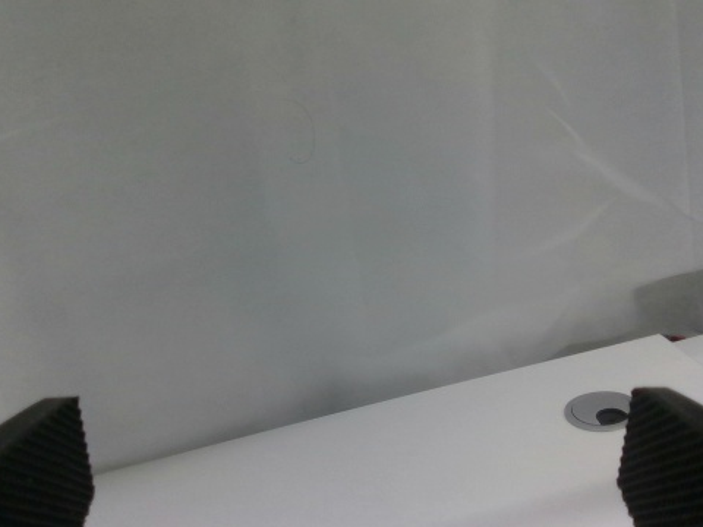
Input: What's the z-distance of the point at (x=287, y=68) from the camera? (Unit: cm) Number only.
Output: 54.8
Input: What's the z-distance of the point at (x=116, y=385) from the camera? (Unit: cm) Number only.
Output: 59.1
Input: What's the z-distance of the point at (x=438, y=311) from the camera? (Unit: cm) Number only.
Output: 63.8
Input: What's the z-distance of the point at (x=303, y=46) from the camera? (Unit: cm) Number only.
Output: 54.7
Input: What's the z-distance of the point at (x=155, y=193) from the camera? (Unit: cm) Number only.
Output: 55.3
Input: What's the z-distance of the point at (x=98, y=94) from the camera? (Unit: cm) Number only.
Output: 52.5
